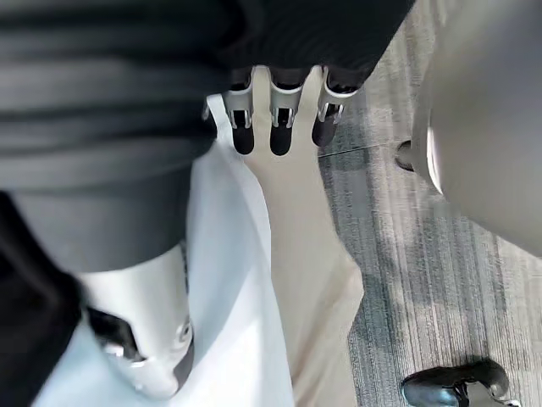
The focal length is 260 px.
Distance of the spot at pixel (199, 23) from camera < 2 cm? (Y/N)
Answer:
N
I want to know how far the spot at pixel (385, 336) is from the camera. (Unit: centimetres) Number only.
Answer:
62.5
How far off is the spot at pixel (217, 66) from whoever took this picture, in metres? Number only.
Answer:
0.051
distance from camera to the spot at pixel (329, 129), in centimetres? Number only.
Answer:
14.5
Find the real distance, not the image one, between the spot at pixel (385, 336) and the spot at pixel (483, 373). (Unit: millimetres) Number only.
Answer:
214
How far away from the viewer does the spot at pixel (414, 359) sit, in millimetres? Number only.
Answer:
611
